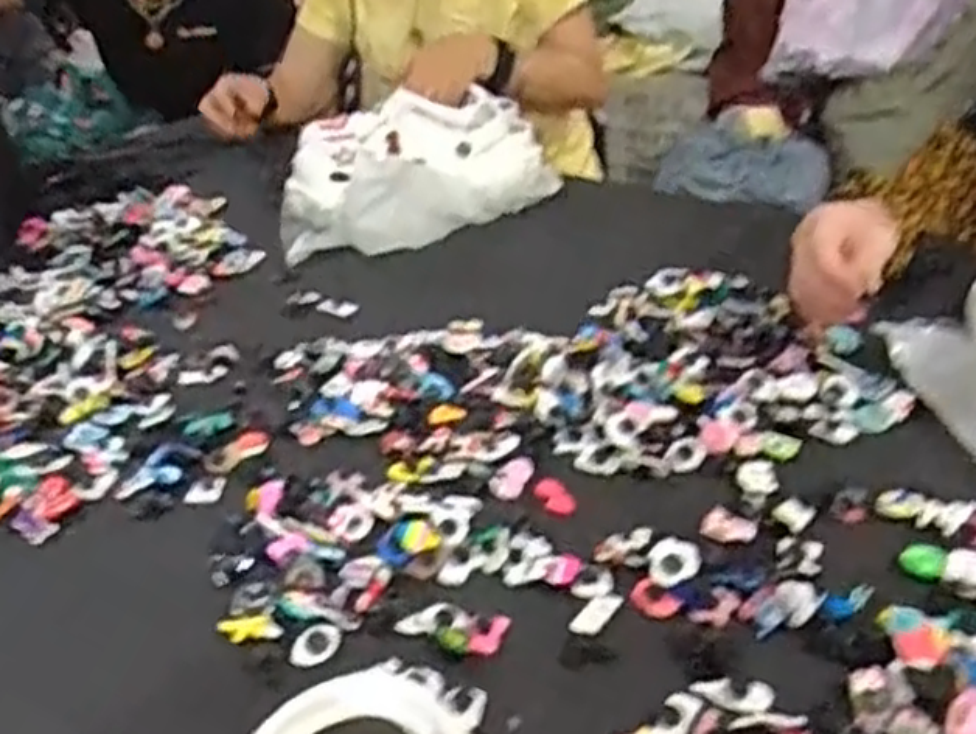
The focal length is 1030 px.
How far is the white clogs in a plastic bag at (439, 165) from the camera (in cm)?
111.2
